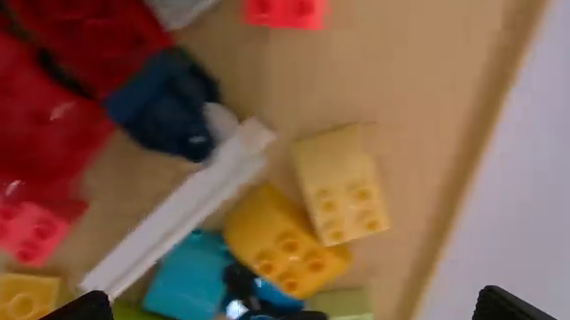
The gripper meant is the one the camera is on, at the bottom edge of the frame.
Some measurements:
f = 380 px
(1) Along the approach direction, how far must the gripper still advance to reach the white bar? Answer in millimeters. Number only.
Solution: 54
(2) Determine the axial distance between the fingertips and the pale yellow block located at column 343, row 184. Answer in millimeters. Number only.
Solution: 76
(3) Please report the distance between the lens and the orange-yellow curved block located at column 284, row 241. Answer in millimeters. Number only.
Solution: 174
(4) How far should the hand move laterally to line up with the orange-yellow curved block located at column 284, row 241? Answer in millimeters. Number only. Positive means right.
Solution: -5
(5) Give the horizontal offset in the image from the fingertips to the white bar. Answer in millimeters. Number only. Positive means right.
Solution: -45
(6) is it lined up with the pale yellow block located at column 343, row 184 within 50 mm or not
Answer yes or no.
Solution: Yes
